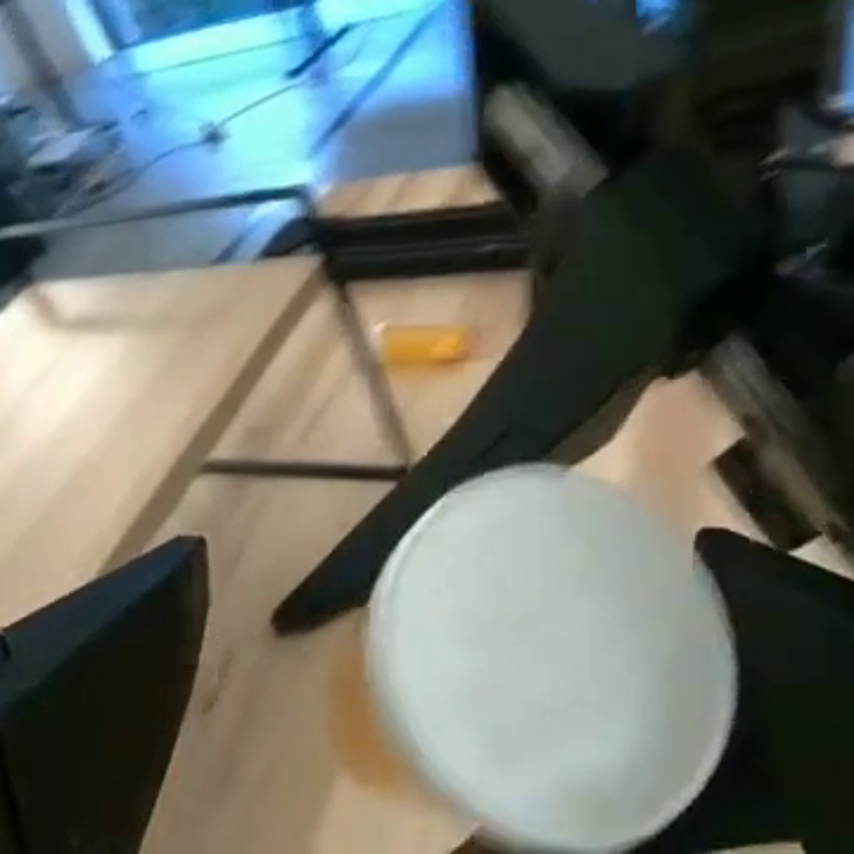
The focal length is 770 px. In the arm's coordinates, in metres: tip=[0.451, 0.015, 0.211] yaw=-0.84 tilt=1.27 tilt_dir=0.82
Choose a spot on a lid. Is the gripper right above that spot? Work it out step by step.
Lid: pixel (556, 653)
Going straight down, the gripper lands at: (525, 801)
Gap right in the picture ≈ 0.012 m
Gap up in the picture ≈ -0.019 m (measured in the arm's xy plane; from this camera angle, the point appears above the landing spot)
Picture right, in the arm's axes = (cos(yaw), sin(yaw)) = (cos(-0.84), sin(-0.84)) = (0.667, -0.745)
Picture up, in the arm's axes = (-sin(yaw), cos(yaw)) = (0.745, 0.667)
Move = gap right × picture right + gap up × picture up = 0.012 × (0.667, -0.745) + (-0.019) × (0.745, 0.667) = (-0.006, -0.022) m
Target = tip + move = (0.451, 0.015) + (-0.006, -0.022) = (0.445, -0.007) m
Distance to move = √((-0.006)² + (-0.022)²) = 0.023 m
Lined up (within 0.02 m)? 0.023 ≥ 0.02, so no
